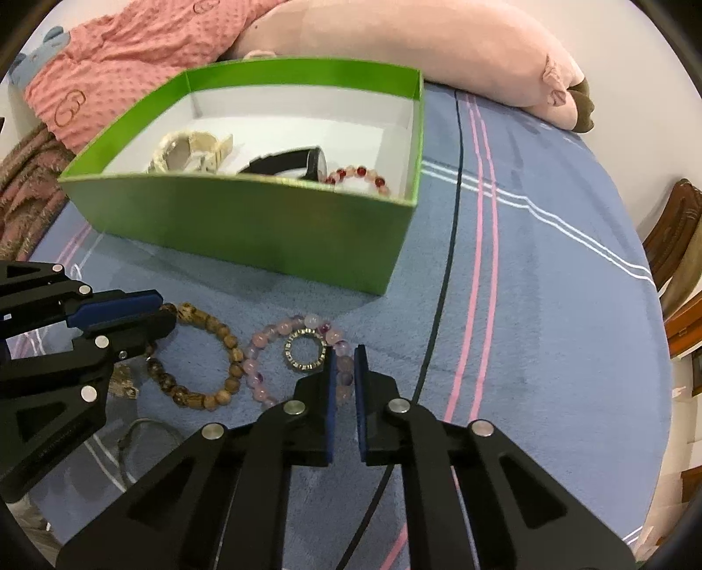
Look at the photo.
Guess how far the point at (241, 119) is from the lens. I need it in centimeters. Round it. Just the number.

25

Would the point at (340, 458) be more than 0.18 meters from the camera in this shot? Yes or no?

no

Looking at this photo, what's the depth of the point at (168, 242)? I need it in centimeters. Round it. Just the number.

16

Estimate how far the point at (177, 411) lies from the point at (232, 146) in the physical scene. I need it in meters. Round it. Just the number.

0.23

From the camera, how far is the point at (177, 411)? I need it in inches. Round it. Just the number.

5

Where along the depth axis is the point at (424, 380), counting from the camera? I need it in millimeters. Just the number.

133

